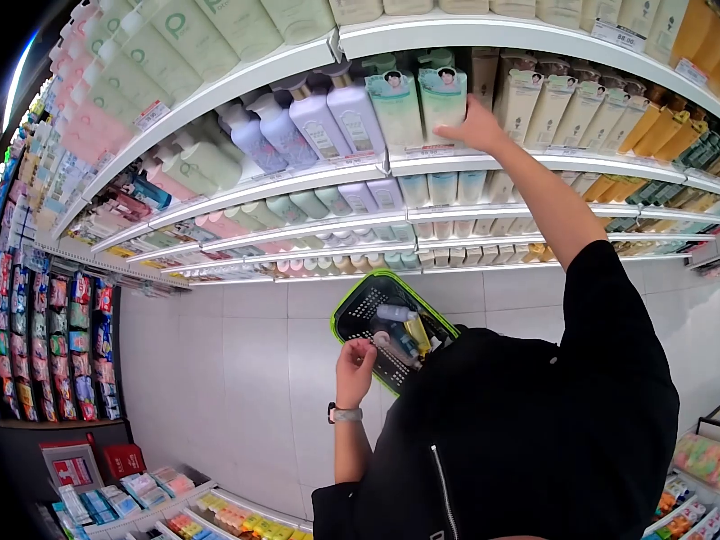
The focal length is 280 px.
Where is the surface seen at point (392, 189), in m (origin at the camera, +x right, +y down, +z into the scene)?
(0.084, -0.216, 0.722)

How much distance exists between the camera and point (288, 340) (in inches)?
63.20

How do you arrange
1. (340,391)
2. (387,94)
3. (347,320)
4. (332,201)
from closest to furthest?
(387,94)
(340,391)
(332,201)
(347,320)

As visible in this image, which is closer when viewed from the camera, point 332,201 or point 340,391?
point 340,391

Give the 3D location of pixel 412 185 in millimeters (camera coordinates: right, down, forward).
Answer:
(137, -225, 707)

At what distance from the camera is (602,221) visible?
71.6 centimetres

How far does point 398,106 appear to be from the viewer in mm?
417

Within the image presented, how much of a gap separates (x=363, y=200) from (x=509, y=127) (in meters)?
0.451

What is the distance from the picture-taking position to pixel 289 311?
1.640 meters

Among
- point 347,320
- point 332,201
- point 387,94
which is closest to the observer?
point 387,94

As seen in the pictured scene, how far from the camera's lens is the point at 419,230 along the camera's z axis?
105.3 centimetres

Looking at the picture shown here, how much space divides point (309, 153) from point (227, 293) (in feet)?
4.866

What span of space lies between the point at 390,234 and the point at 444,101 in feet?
2.296

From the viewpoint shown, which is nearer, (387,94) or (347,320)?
(387,94)

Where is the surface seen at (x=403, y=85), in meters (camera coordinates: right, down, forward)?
(0.061, -0.292, 0.362)

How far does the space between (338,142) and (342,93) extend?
0.402 ft

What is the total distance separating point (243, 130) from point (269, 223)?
42.7 centimetres

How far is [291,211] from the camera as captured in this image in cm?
83.8

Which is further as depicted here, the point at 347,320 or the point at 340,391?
the point at 347,320

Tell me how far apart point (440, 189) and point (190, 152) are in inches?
25.96

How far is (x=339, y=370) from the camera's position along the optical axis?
515 mm

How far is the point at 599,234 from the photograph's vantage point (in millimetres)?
278

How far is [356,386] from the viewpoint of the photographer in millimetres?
491
